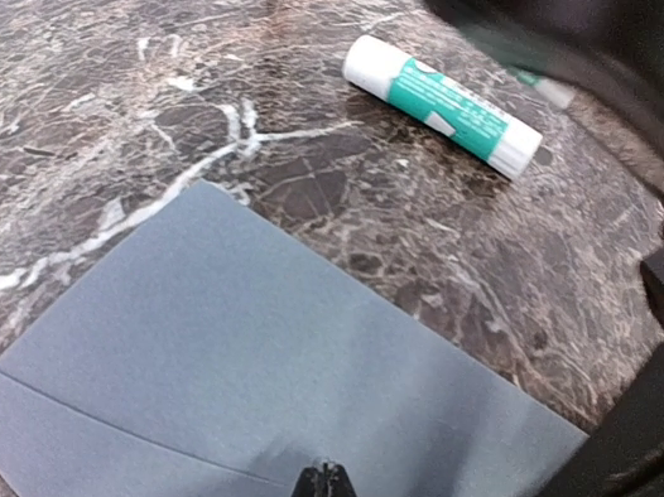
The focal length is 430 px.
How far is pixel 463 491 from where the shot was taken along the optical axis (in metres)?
0.100

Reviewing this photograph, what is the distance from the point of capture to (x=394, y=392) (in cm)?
11.3

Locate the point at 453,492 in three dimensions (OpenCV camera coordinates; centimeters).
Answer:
(3.3, 6.4, 9.9)

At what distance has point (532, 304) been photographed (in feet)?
0.461

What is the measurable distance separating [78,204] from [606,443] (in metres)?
0.159

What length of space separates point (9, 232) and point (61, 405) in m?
0.065

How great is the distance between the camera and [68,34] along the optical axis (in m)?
0.184

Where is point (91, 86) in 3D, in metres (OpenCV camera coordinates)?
(-0.106, -0.072, 0.162)

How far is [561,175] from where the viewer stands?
0.613 feet

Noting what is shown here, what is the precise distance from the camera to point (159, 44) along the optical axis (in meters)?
0.187

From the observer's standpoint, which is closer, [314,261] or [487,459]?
[487,459]

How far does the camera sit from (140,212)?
131mm

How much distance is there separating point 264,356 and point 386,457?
0.138ft

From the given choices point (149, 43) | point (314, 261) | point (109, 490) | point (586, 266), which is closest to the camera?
point (109, 490)

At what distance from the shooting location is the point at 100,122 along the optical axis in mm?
151

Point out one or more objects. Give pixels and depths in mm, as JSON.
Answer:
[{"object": "table", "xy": [73, 101], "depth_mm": 155}]

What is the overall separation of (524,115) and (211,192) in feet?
0.549

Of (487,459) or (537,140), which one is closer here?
(487,459)
